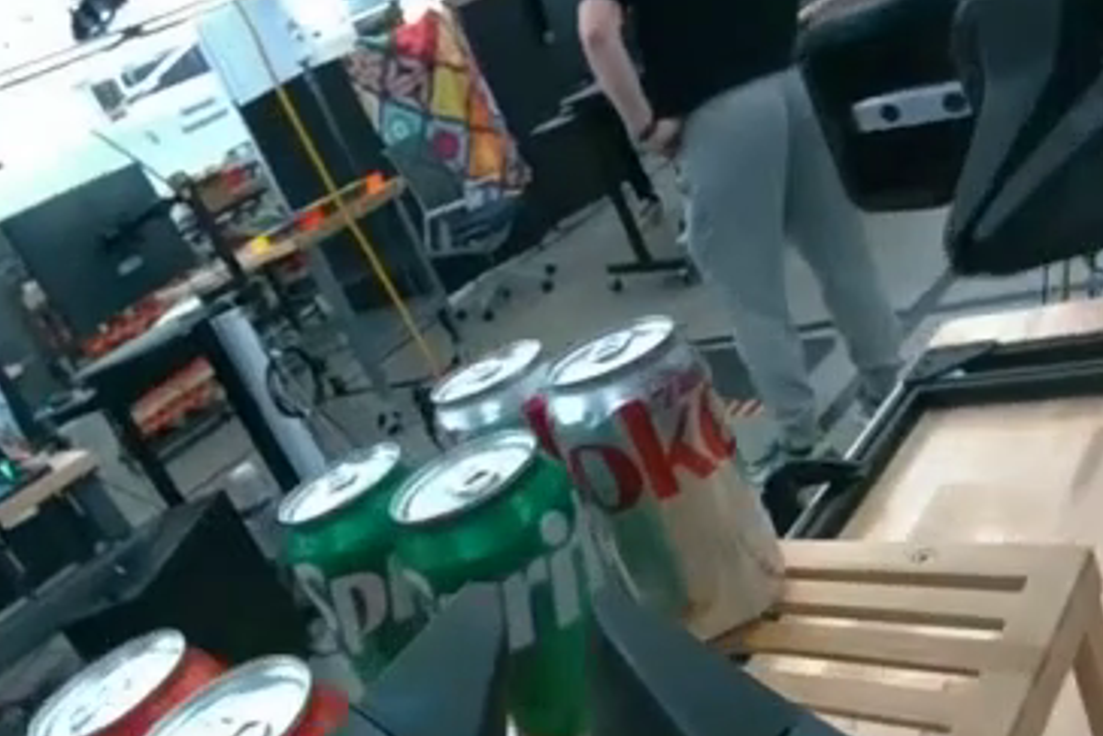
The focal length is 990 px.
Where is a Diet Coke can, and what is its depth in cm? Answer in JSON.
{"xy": [631, 422], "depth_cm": 35.7}
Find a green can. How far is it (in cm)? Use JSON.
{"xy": [334, 513], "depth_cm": 36.2}
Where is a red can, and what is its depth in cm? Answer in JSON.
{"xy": [104, 707], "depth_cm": 29.2}
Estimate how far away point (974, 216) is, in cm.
20.2
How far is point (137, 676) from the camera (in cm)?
30.3
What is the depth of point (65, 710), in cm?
30.2
